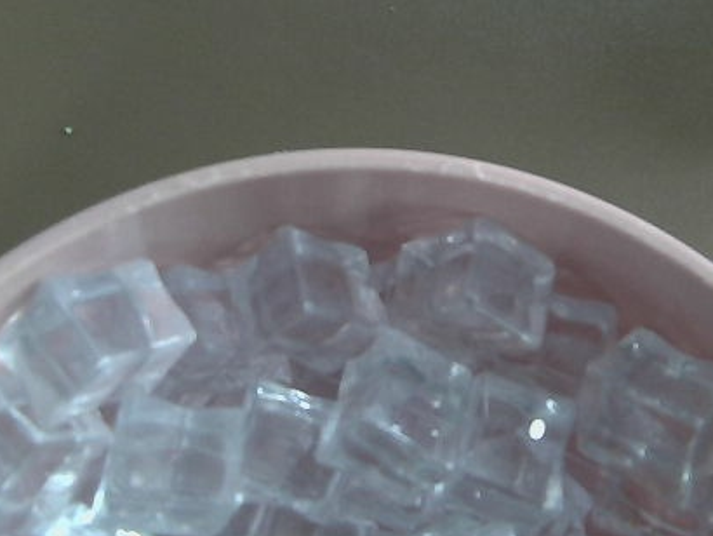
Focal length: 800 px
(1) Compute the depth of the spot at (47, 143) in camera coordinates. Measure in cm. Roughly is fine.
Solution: I'd estimate 23 centimetres.
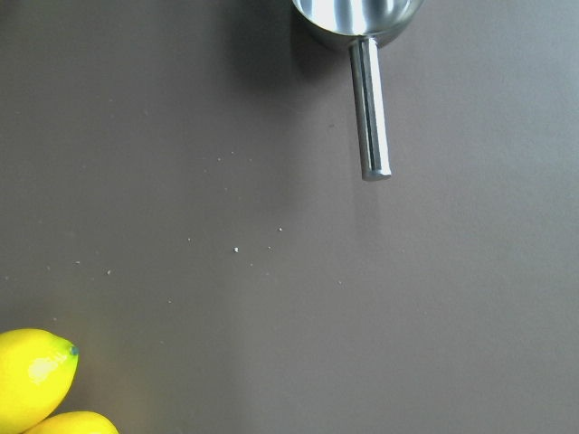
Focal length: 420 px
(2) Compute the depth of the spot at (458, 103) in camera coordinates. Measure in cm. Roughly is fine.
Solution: I'd estimate 32 centimetres.
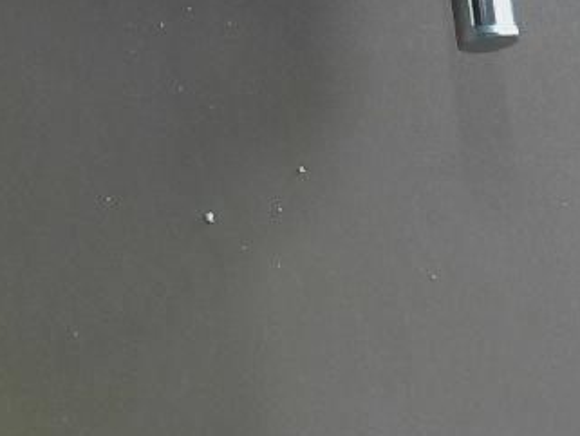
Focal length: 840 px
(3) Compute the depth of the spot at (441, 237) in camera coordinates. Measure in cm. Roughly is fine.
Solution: I'd estimate 29 centimetres.
